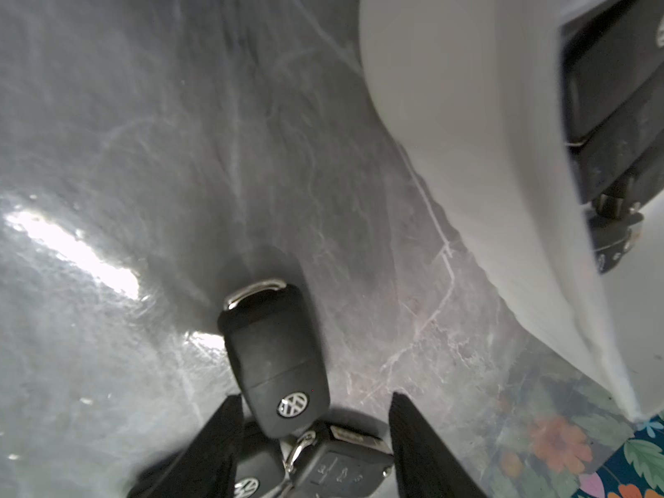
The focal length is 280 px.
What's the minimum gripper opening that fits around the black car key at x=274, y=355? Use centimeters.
I'd put it at 3 centimeters.
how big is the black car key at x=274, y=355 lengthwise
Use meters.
Somewhere around 0.06 meters.
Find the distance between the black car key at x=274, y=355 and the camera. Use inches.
Close to 4 inches.
